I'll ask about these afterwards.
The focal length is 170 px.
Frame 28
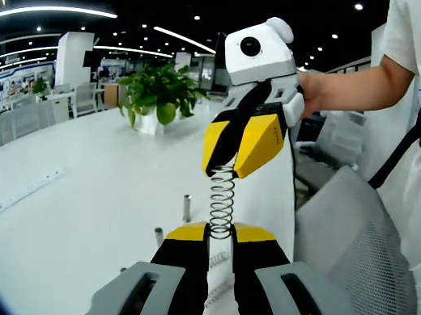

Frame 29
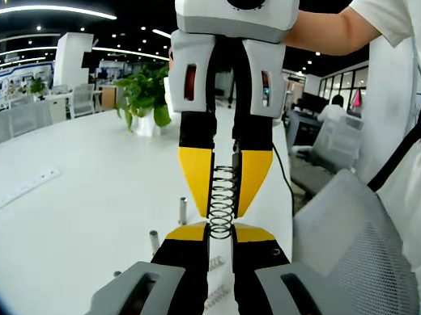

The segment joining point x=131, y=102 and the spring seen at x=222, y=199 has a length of 24.7 inches.
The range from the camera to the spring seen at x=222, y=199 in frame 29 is 4.5 inches.
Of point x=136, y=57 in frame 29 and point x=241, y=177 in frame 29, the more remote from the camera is point x=136, y=57 in frame 29.
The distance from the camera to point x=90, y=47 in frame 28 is 145.3 inches.
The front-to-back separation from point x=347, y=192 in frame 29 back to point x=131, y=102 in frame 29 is 14.5 inches.
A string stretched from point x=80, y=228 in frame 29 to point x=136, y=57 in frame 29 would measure 264.9 inches.
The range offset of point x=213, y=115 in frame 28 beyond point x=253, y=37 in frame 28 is 40.1 inches.
